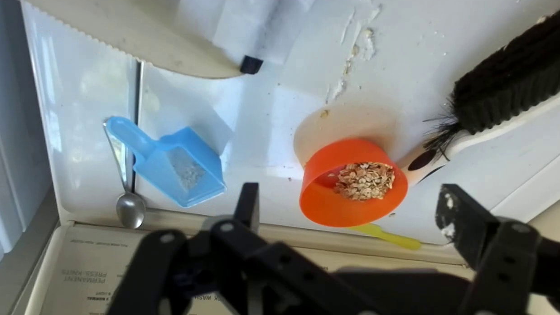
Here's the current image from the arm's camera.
which farther the brush at (504, 84) vs the spot at (362, 146) ... the spot at (362, 146)
which farther the spot at (434, 111) vs the spot at (142, 273) ... the spot at (434, 111)
which farther the spot at (106, 174) vs the spot at (319, 288) ... the spot at (106, 174)
